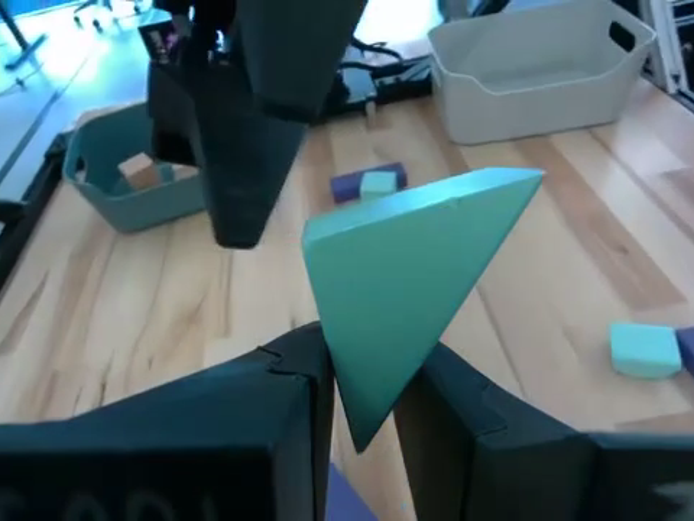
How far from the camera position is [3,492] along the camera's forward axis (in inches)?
1.35

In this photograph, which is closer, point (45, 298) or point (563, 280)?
point (563, 280)

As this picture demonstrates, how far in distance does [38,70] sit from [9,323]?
4061 millimetres

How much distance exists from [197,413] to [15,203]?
0.586 meters

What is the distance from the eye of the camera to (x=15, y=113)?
299.1 cm

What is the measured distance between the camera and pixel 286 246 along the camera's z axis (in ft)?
1.435

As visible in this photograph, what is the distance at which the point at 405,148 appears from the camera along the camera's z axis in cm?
52.4

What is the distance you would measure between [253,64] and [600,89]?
482 millimetres

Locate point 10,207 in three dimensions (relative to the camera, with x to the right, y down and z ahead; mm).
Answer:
(-377, -59, 497)

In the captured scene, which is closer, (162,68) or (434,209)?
(434,209)

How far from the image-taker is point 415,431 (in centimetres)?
8.2

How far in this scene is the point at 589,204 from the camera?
1.387 ft

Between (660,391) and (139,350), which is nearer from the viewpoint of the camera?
(660,391)

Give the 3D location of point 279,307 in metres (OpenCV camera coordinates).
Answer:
(-0.056, 0.039, 0.386)

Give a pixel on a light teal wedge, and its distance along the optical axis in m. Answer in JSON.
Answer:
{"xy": [409, 278], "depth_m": 0.075}

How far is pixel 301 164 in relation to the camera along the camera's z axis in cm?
53.1

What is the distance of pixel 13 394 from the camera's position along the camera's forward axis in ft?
1.169

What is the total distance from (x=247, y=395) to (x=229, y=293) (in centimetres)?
36.3
